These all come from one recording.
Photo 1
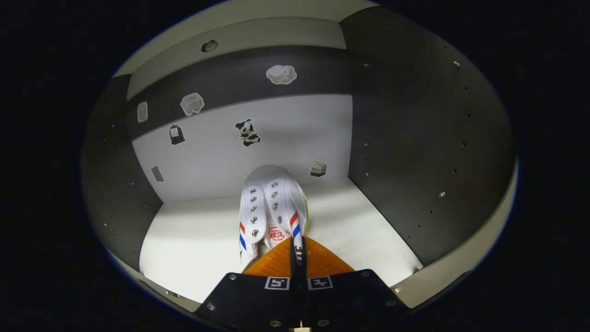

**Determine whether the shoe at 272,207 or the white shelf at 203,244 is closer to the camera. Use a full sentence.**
Depth-wise, of the shoe at 272,207 and the white shelf at 203,244, the nearer is the shoe.

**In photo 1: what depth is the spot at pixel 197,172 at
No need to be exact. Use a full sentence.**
The camera's distance to the spot at pixel 197,172 comes out to 28 centimeters.

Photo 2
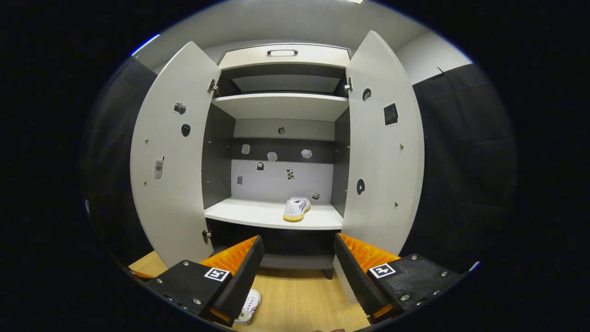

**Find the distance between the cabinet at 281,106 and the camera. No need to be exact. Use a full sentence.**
The camera is separated from the cabinet at 281,106 by 53 centimeters.

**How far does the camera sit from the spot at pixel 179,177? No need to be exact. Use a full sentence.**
In camera coordinates, the spot at pixel 179,177 has a depth of 31 centimeters.

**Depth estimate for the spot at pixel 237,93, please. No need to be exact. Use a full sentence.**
The camera depth at the spot at pixel 237,93 is 61 centimeters.

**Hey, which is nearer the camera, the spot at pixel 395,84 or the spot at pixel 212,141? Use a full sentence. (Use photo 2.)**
The nearer to the camera, of the spot at pixel 395,84 and the spot at pixel 212,141, is the spot at pixel 395,84.

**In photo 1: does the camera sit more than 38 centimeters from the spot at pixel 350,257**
No.

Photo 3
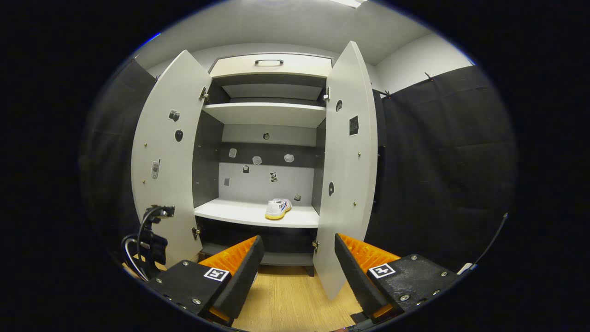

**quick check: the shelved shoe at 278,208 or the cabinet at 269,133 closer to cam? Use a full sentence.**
Weighing the shelved shoe at 278,208 against the cabinet at 269,133 for camera distance, the nearer is the shelved shoe.

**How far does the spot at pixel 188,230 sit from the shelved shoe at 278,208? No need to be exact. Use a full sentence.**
Between the shelved shoe at 278,208 and the spot at pixel 188,230, the distance is 38 centimeters.

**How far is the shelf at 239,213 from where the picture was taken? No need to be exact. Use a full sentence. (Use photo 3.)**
The shelf at 239,213 appears at a camera distance of 54 centimeters.

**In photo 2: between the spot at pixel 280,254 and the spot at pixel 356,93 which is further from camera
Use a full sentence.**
Looking at the spot at pixel 280,254 and the spot at pixel 356,93, the one further back is the spot at pixel 280,254.

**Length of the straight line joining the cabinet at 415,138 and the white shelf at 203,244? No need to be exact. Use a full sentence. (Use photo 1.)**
Taking depth into account, the cabinet at 415,138 and the white shelf at 203,244 are 37 centimeters apart.

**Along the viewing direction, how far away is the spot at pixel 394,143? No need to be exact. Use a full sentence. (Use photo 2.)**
The image puts the spot at pixel 394,143 at a depth of 20 centimeters.

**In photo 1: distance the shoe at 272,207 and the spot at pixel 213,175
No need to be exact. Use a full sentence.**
A string stretched from the shoe at 272,207 to the spot at pixel 213,175 would measure 20 centimeters.

